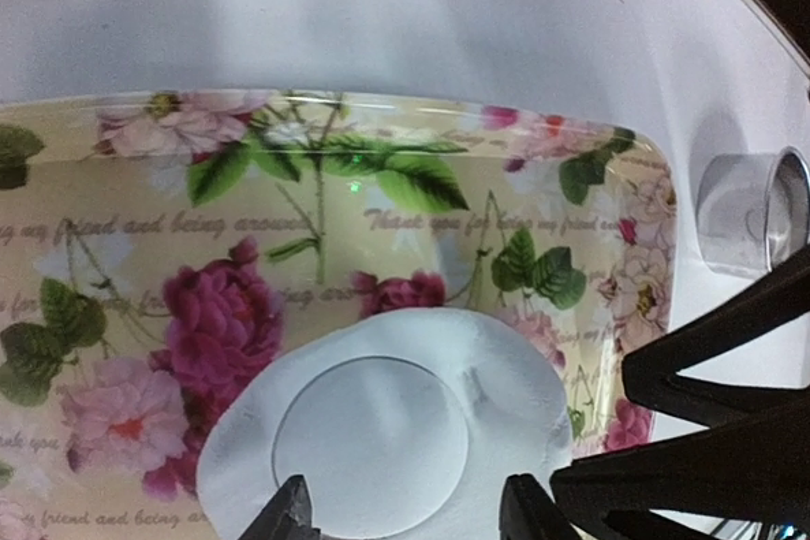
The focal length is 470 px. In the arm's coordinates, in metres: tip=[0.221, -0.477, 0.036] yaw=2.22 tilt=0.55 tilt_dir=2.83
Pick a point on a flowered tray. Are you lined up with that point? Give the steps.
Flowered tray: pixel (183, 237)
Where the gripper would land: (379, 451)
Gap right in the image ≈ -0.041 m
Gap up in the image ≈ 0.056 m
Image right, in the arm's axes = (cos(yaw), sin(yaw)) = (cos(2.22), sin(2.22)) = (-0.605, 0.797)
Image up, in the arm's axes = (-sin(yaw), cos(yaw)) = (-0.797, -0.605)
Move = gap right · image right + gap up · image up = -0.041 · (-0.605, 0.797) + 0.056 · (-0.797, -0.605) = (-0.020, -0.067) m
Goal = tip + move = (0.221, -0.477) + (-0.020, -0.067) = (0.201, -0.544) m
Distance to move = √((-0.020)² + (-0.067)²) = 0.070 m
Lined up (within 0.02 m)? 0.070 ≥ 0.02, so no
